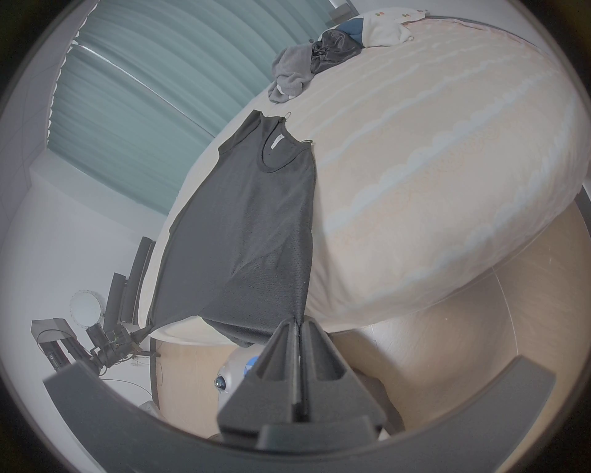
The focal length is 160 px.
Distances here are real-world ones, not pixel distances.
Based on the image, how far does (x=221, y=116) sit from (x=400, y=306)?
1878 mm

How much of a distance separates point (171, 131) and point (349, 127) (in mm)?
2013

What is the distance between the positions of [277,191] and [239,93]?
163.9 cm

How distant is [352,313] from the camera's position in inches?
5.18

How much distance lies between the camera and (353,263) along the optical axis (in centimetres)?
11.3

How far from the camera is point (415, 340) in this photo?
321 mm

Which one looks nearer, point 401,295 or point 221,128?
point 401,295

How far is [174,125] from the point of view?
1.199 meters

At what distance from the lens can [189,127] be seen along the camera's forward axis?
126.7cm

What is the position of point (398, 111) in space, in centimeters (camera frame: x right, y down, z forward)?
(11.5, -13.8, 12.8)

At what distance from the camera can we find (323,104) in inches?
9.23

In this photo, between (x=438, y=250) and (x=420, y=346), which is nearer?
(x=438, y=250)

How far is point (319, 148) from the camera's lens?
0.608 ft

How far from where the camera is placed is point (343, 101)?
0.655ft

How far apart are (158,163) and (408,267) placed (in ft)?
7.957

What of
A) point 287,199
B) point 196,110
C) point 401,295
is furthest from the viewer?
point 196,110

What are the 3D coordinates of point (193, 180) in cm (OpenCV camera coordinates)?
(-54.9, -30.2, 75.0)

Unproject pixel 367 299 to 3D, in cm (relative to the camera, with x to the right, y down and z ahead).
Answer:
(5.8, 5.1, 11.7)

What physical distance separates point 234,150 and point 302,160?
1.068 ft

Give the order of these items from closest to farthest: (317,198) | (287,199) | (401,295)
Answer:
(401,295) < (317,198) < (287,199)

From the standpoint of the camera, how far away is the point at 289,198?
0.574 ft

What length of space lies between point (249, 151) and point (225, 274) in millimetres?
269

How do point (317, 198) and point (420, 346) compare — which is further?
point (420, 346)
